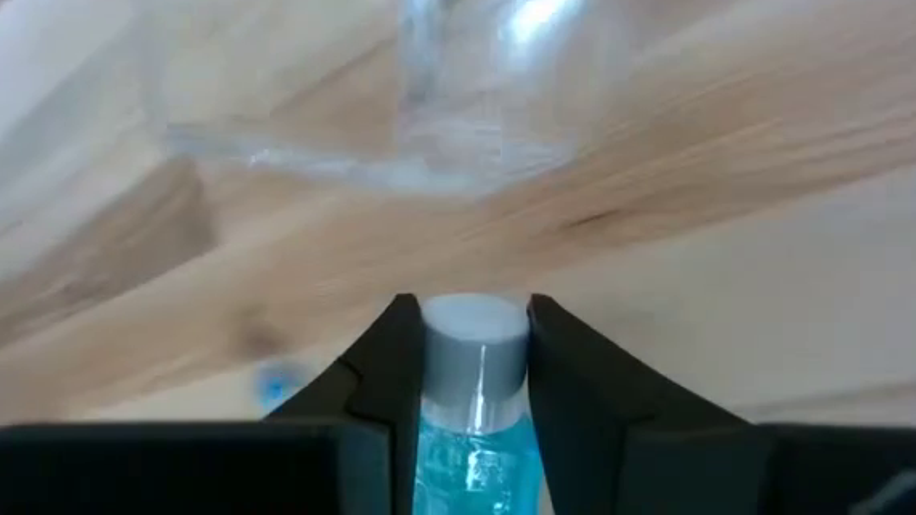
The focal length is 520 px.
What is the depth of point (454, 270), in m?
0.15
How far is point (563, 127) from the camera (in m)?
0.13
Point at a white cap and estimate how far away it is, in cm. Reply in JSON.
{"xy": [478, 328], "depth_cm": 9.1}
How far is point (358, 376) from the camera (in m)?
0.07
